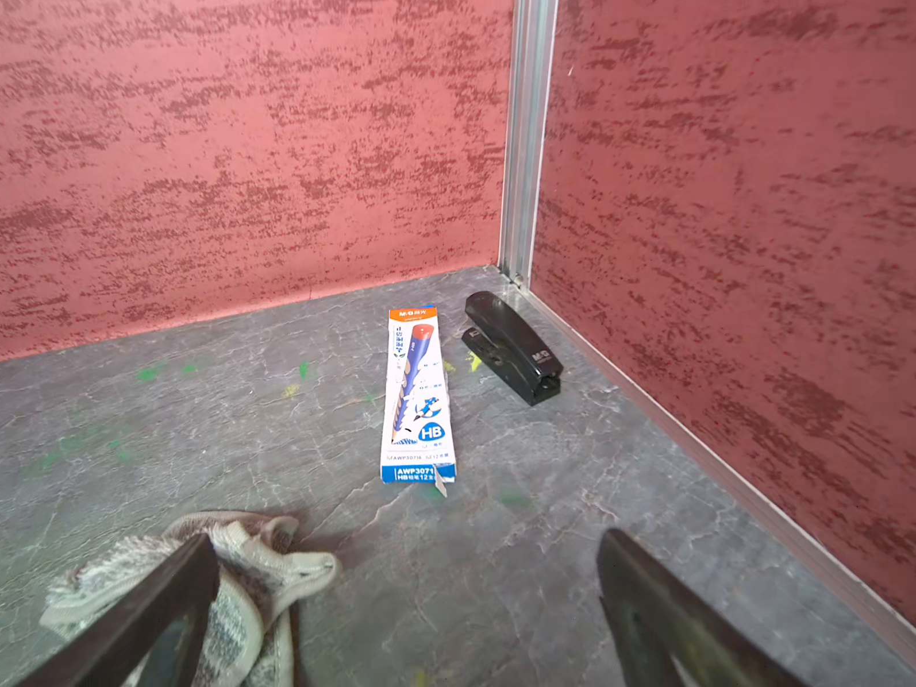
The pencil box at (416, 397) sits 30.4 cm from the camera.
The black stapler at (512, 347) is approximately 4.8 cm in width.
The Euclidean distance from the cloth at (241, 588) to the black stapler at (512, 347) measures 24.1 cm.
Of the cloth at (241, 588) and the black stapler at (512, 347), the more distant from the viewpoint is the black stapler.
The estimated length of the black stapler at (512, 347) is 10.6 cm.
